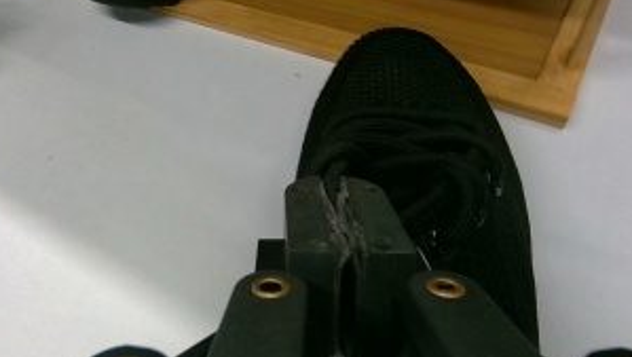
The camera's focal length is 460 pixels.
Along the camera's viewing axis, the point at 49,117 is 0.29 metres out.
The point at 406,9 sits 0.31 metres from the camera.
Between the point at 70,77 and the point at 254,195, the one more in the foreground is the point at 254,195.
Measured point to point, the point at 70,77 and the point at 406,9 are 0.24 metres apart.
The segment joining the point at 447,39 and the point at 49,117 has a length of 0.26 metres.
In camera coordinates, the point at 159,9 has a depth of 0.34 metres.
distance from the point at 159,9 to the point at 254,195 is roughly 0.19 metres
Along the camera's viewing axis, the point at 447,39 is 0.29 metres out.
